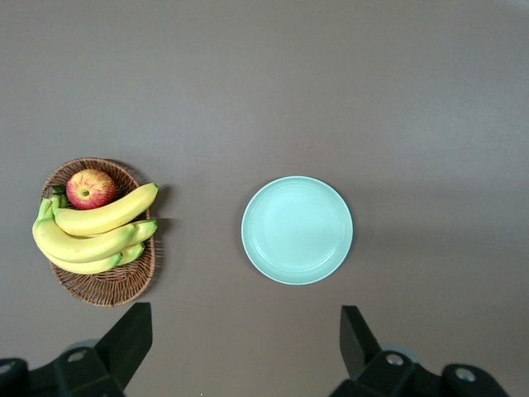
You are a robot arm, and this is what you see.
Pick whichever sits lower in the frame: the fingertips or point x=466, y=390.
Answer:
point x=466, y=390
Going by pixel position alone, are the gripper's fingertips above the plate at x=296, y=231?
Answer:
no
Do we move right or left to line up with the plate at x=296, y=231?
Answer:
right
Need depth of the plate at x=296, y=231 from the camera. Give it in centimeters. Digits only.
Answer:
59.4
